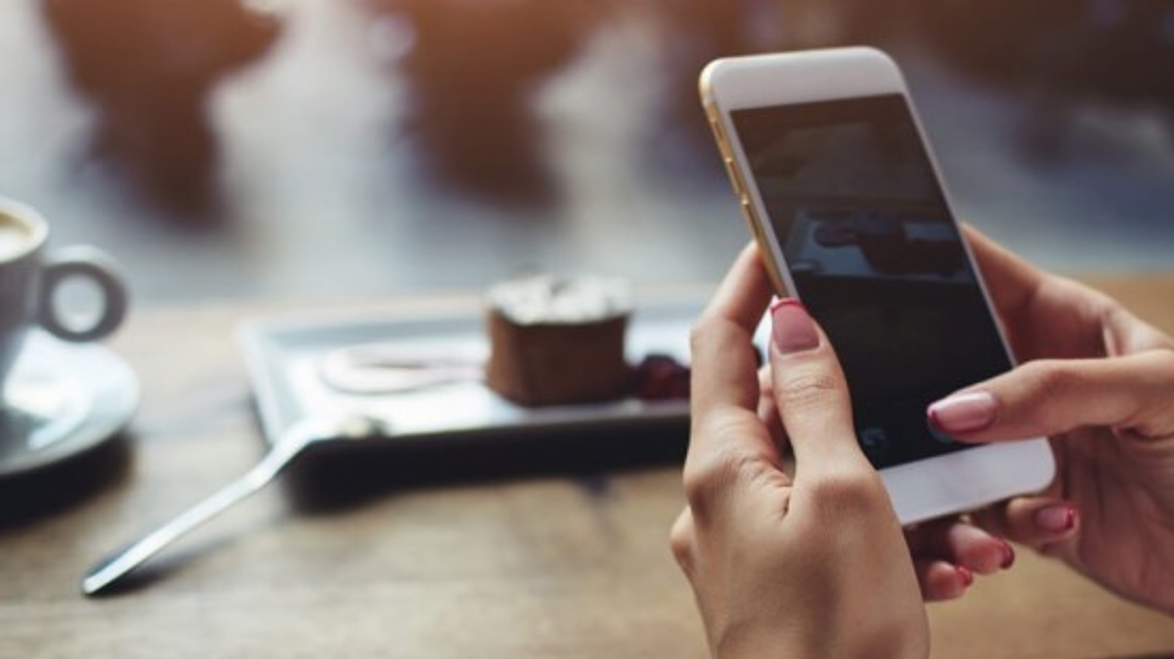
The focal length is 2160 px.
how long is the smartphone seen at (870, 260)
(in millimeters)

Around 143 millimeters.

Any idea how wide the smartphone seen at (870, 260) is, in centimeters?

Around 5.5 centimeters.

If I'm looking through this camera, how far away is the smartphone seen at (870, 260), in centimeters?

Around 62.7 centimeters.

